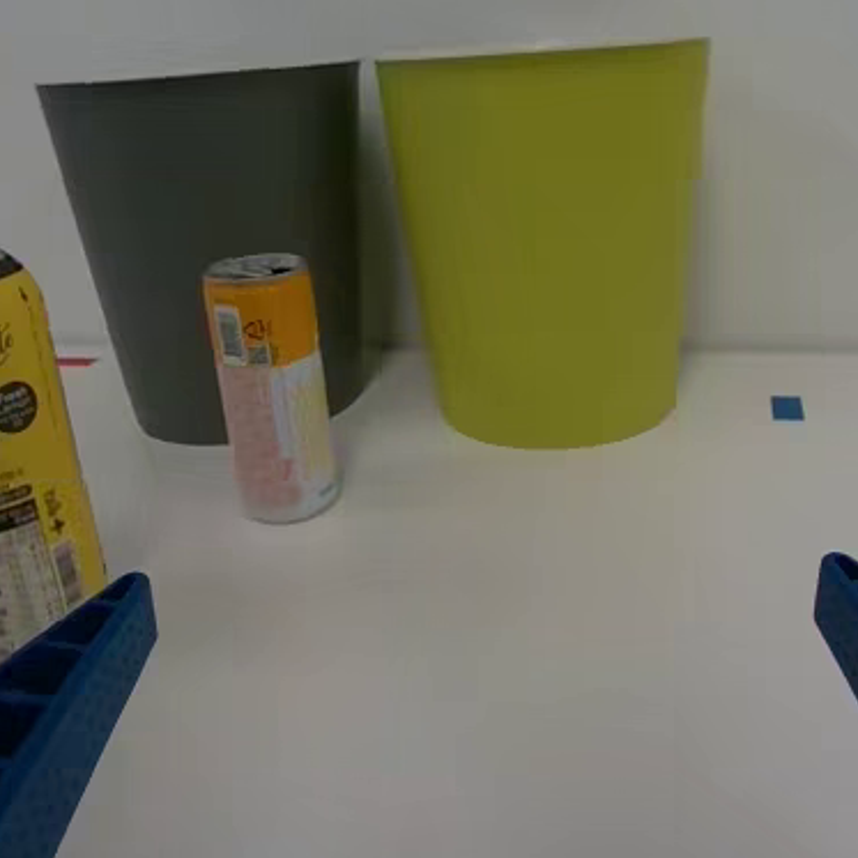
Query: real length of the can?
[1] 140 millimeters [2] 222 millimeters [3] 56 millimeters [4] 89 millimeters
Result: 1
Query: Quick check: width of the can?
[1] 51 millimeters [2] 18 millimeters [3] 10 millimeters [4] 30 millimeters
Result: 1
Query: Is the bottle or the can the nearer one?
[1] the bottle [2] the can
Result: 1
